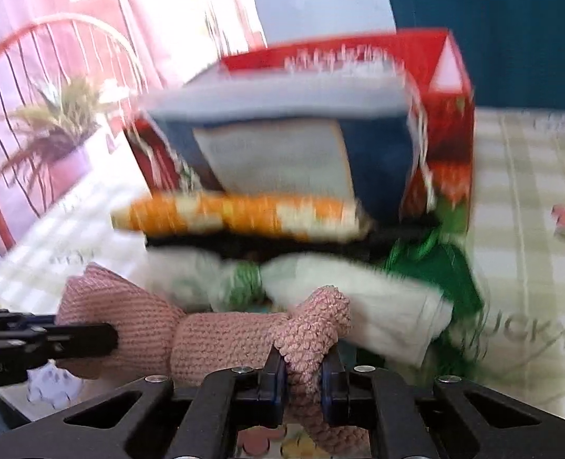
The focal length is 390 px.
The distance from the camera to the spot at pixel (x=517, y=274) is 25.9 centimetres.
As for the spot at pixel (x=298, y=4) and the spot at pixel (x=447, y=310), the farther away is the spot at pixel (x=298, y=4).
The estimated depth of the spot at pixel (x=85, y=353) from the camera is 17.0 centimetres.
